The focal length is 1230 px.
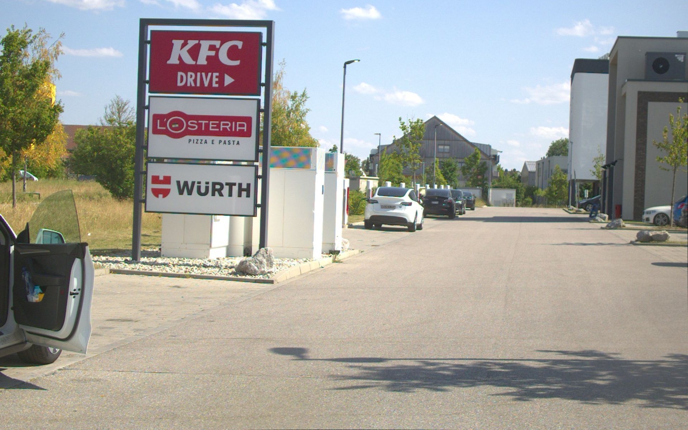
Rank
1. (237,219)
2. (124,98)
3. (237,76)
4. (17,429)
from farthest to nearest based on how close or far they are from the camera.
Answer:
1. (124,98)
2. (237,219)
3. (237,76)
4. (17,429)

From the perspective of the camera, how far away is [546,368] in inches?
422

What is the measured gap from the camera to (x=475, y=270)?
2319 centimetres

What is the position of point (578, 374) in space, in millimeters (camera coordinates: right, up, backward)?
(1983, -1369, -10296)

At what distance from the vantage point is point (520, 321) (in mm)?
14585

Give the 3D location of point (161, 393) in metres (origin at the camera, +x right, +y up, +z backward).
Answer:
(-1.36, -1.37, -9.27)

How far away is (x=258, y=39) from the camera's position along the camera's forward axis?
21.4 metres

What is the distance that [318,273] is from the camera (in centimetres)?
2227

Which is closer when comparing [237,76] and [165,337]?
[165,337]

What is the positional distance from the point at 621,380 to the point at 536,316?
16.4 feet

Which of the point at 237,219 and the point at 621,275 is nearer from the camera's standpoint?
the point at 621,275

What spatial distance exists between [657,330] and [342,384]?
213 inches

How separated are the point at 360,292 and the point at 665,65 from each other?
47.6 meters

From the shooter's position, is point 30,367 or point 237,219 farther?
point 237,219

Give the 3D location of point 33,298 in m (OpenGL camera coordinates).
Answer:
(-2.46, -0.70, -9.79)

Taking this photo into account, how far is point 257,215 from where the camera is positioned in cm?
2151

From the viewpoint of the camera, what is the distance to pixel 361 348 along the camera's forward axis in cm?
1186

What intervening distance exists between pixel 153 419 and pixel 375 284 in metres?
11.6

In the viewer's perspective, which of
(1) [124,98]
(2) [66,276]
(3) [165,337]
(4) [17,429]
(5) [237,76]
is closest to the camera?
(4) [17,429]

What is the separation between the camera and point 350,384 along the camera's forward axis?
977 centimetres

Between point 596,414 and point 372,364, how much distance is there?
2.65 metres

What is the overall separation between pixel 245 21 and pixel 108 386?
12.6 metres

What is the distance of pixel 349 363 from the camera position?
1087cm
